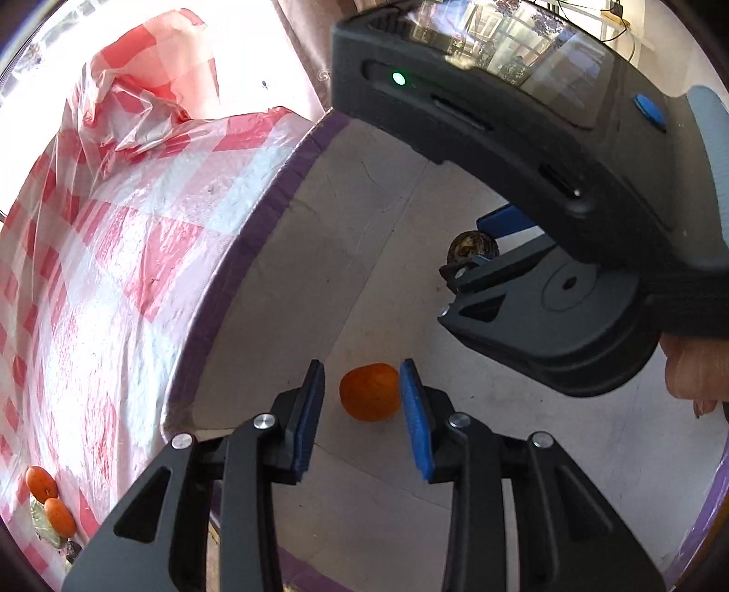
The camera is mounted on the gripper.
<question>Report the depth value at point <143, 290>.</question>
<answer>12.1 centimetres</answer>
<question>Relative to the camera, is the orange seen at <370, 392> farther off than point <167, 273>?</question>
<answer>yep</answer>
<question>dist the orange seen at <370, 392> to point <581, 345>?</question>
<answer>12.8 centimetres</answer>
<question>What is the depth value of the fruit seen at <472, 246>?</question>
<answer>16.8 centimetres</answer>
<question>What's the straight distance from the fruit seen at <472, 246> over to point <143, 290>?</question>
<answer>19.9 centimetres</answer>
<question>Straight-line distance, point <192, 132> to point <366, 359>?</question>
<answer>23.7 centimetres</answer>
